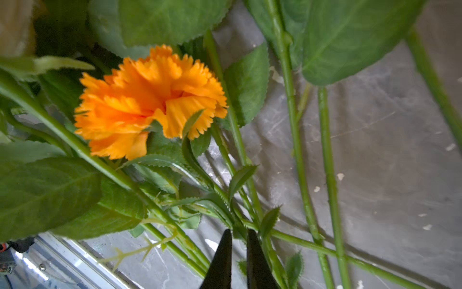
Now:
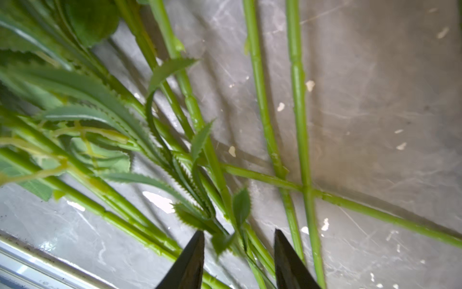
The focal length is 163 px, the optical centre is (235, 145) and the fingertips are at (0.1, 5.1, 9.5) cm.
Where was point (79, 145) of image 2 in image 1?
[174, 210]
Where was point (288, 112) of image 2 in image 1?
[323, 193]
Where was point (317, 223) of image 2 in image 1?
[351, 284]
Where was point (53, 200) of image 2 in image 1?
[140, 237]
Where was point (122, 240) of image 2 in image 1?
[183, 274]
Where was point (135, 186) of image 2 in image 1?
[200, 234]
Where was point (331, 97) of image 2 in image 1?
[358, 185]
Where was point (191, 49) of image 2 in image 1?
[252, 149]
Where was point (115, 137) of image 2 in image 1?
[200, 208]
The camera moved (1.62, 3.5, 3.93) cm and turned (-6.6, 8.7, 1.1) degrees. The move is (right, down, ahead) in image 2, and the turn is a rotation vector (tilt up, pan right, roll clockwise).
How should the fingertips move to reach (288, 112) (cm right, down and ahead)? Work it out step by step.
Match in image 1: (323, 193)
Lens distortion: small, but non-square pixels can throw off triangulation
Depth ≈ 9.2 cm
Right of the camera = (x - centre x) · depth / focal length = (288 - 235) · 9.2 / 163 = 3.0 cm
Down from the camera = (y - centre y) · depth / focal length = (112 - 145) · 9.2 / 163 = -1.9 cm
From the fingertips = (right, down, depth) - fingertips = (3.0, -1.9, 9.2) - (0.1, 5.1, 9.5) = (2.9, -7.0, -0.3) cm
Between the fingers? no
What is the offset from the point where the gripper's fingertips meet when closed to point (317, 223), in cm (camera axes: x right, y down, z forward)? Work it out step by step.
Match in image 1: (351, 284)
Lens distortion: small, but non-square pixels can throw off triangulation
Depth ≈ 11.8 cm
Right of the camera ≈ 5.9 cm
Down from the camera ≈ 5.3 cm
From the fingertips = (right, down, depth) - fingertips = (5.9, 5.3, 11.8) - (0.1, 5.1, 9.5) = (5.8, 0.2, 2.3) cm
Between the fingers? no
